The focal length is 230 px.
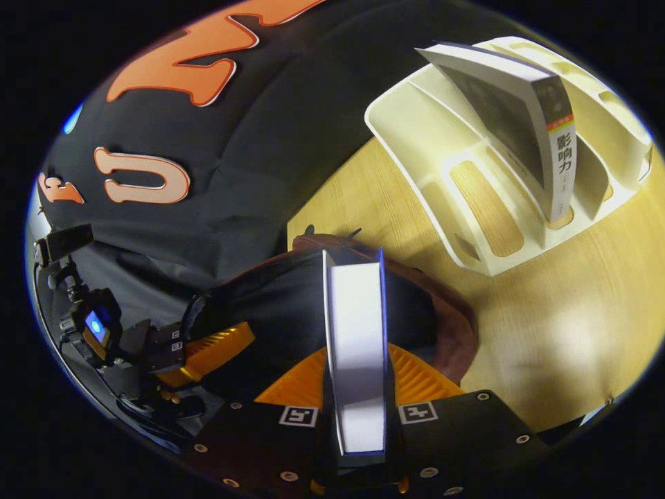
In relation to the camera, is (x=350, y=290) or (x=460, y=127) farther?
(x=460, y=127)

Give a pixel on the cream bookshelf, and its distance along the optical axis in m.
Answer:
(459, 159), 0.295 m

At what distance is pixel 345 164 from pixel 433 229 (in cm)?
34.5

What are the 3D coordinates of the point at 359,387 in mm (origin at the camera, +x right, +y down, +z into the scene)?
(14, 92, 109)

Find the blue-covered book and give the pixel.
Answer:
[355, 346]

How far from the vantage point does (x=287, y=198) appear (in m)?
0.654

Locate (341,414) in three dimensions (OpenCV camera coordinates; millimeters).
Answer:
(3, 116, 104)

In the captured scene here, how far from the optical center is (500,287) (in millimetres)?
228

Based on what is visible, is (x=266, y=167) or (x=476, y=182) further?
(x=266, y=167)

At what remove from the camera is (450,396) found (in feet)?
0.224

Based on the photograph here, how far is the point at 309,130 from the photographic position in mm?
414

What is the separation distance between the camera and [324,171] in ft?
1.871

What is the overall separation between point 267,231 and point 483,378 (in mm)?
791

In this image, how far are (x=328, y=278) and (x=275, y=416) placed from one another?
0.298 ft

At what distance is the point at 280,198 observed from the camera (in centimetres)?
64.1

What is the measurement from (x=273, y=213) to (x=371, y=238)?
0.407m

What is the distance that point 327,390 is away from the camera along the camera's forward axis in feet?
0.292

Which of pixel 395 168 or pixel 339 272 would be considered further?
pixel 395 168

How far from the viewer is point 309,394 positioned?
0.278 feet
